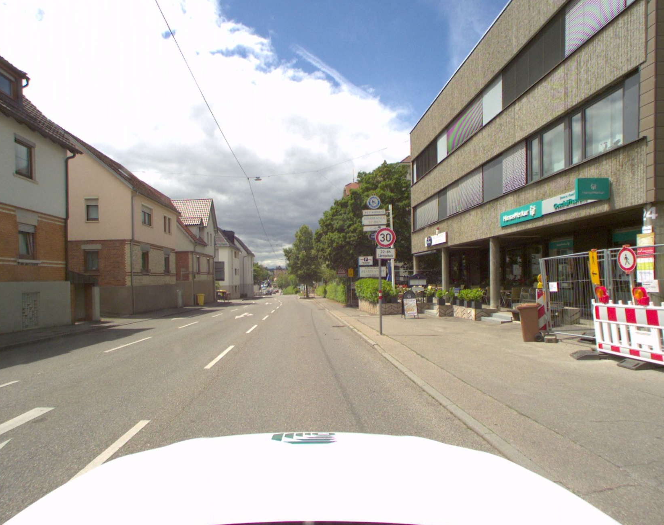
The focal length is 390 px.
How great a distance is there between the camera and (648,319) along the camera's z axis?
6.81m

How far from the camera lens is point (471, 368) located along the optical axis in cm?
718

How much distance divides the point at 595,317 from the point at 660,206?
310 centimetres

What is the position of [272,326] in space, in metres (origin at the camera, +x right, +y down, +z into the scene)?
(-2.53, 2.61, 15.84)

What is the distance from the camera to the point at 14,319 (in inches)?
495

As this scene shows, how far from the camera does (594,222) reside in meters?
12.5

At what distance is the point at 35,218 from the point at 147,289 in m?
11.1

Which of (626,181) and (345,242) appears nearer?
(626,181)

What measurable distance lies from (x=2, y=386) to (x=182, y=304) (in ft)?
89.2

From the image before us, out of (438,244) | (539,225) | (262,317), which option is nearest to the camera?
(539,225)

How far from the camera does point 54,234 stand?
1526 cm

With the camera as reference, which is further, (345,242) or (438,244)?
(345,242)

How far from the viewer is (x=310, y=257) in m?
59.8

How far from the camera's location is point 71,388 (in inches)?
220

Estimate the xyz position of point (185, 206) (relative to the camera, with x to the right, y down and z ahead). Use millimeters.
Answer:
(-16094, -5997, 41614)

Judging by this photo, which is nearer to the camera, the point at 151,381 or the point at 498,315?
the point at 151,381

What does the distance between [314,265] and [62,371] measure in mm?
51454

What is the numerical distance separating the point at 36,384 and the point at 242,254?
69.7m

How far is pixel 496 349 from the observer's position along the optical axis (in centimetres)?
888

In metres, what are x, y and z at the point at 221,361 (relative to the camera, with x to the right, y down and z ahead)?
(-2.39, 2.10, 8.08)

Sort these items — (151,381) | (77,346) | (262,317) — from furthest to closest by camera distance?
(262,317)
(77,346)
(151,381)

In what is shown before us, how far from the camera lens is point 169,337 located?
1216 centimetres

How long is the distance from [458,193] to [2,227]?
18.7 meters
